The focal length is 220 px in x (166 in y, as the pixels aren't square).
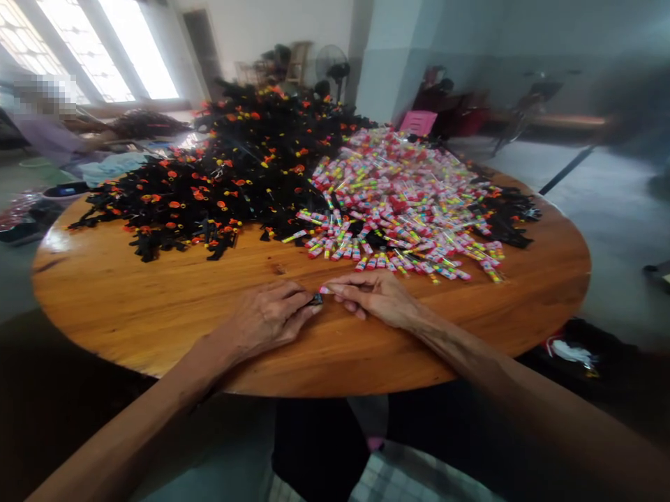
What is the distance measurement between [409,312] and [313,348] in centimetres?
13.3

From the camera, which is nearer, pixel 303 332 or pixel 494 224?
pixel 303 332

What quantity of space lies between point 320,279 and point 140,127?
2.693 m

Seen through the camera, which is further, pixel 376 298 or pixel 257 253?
pixel 257 253

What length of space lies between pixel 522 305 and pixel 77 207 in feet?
3.160

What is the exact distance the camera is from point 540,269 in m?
0.414

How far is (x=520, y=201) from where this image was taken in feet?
2.007

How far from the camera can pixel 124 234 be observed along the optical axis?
1.378 feet

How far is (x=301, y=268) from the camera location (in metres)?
0.373

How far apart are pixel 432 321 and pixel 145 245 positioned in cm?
48.6

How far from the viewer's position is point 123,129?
5.676ft

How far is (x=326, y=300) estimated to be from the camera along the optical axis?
0.327m

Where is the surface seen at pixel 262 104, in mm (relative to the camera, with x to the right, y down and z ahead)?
(-139, -370, 400)

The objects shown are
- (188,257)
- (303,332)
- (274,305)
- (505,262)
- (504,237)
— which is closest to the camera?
(274,305)

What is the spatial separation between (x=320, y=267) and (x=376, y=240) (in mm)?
126

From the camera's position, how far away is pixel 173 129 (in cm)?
181.7

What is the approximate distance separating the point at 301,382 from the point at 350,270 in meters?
0.211

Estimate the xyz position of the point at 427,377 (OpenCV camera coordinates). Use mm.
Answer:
(105, 193, 265)

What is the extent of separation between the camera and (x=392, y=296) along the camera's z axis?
255 millimetres

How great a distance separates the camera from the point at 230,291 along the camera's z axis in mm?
325

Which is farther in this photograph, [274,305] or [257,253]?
[257,253]

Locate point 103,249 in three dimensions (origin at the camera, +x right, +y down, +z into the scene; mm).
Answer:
(-454, -4, 380)

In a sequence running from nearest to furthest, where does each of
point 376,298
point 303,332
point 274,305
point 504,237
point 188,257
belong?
1. point 274,305
2. point 376,298
3. point 303,332
4. point 188,257
5. point 504,237
